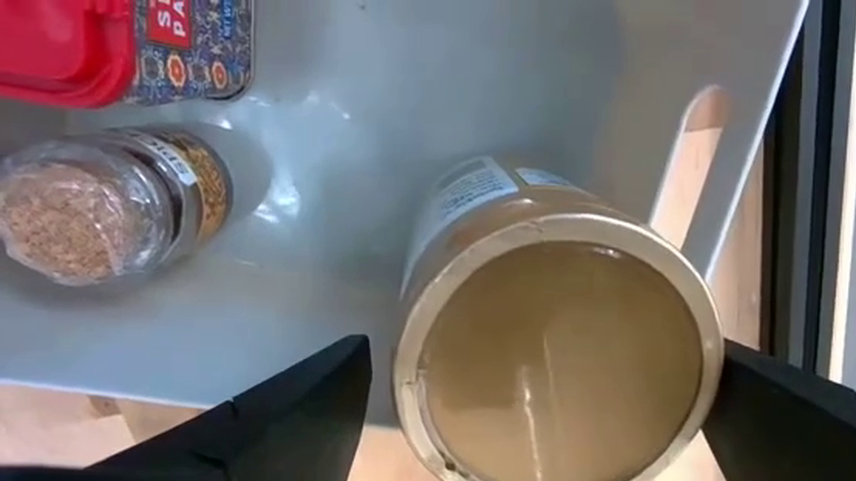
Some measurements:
Which side of the image would the red-lidded container at (95, 53) move toward on its way to the tan jar at (561, 348), the left or the right?
=> Right
Would moving right or moving left take the gripper away from the small spice jar at (115, 195)?
=> Right
To reach the tan jar at (561, 348) in this image, which way should the red-lidded container at (95, 53) go vertically?
=> Down
If the gripper travels 0.04 m the way it's pointing, do its fingertips stop short of the point level with the small spice jar at (115, 195)? True or false?
=> False
To drag the small spice jar at (115, 195) across to the red-lidded container at (95, 53), does it go up or down in the image?
=> Up
